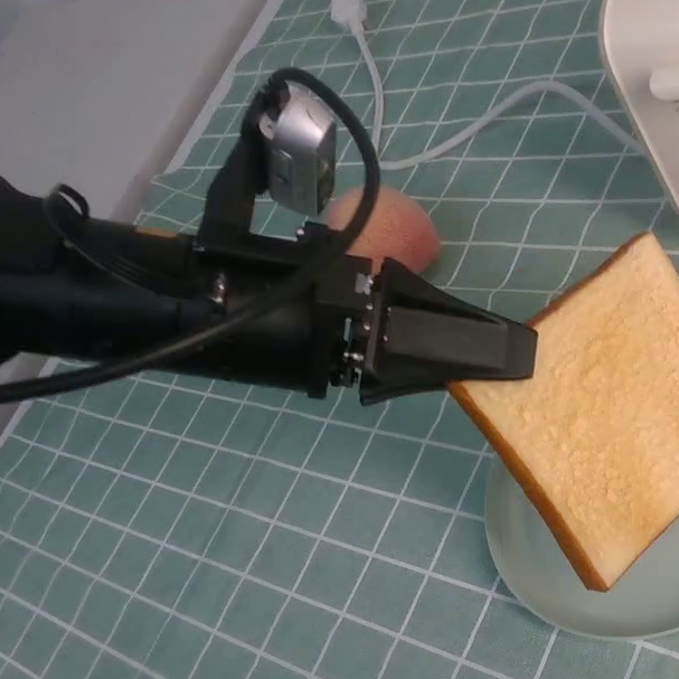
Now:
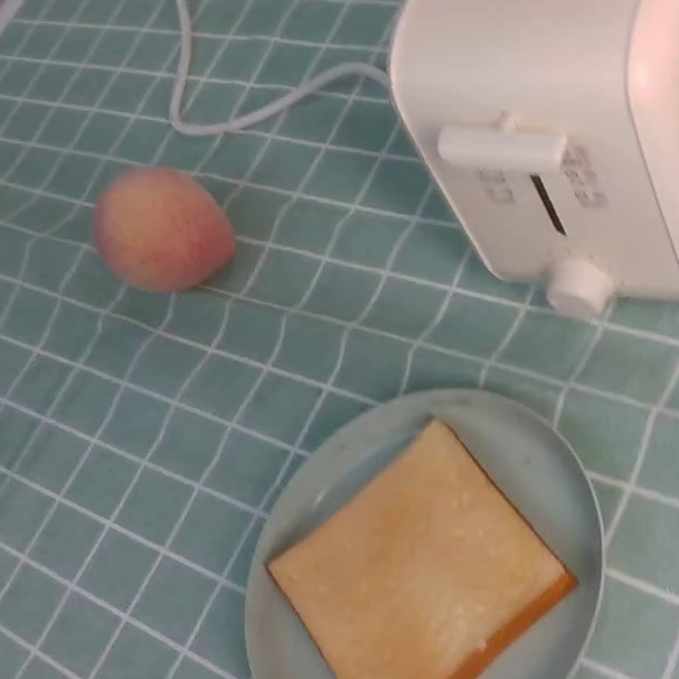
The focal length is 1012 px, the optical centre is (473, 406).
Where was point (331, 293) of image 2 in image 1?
[530, 271]
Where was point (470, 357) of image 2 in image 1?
hidden
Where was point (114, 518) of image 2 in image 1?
[353, 476]
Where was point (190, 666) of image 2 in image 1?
[436, 584]
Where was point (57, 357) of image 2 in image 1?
hidden
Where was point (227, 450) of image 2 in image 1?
[450, 407]
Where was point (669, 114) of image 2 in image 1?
out of view
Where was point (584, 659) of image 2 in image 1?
out of view
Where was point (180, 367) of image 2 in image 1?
hidden
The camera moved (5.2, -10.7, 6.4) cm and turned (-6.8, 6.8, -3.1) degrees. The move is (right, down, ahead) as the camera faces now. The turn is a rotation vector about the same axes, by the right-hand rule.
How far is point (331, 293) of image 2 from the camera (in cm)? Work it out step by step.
Same point in image 1: (530, 271)
Lens distortion: small
With the camera's turn undone = (530, 271) rotated by (6.8, -6.8, 3.1) degrees = (420, 146)
Disparity in y = 146 - 293 = -147 px
Pixels from centre = 146 - 406 = -260 px
Depth = (focal length * move down - pixels from centre * move ahead) / disparity = (1012 * (-10.7) - (-260) * 6.4) / (-147) = (-10828.4 - (-1664)) / (-147) = -9164.4 / (-147) = 62.3 cm
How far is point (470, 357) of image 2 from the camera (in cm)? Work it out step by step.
Same point in image 1: hidden, so can't triangulate
Depth ≈ 55.2 cm
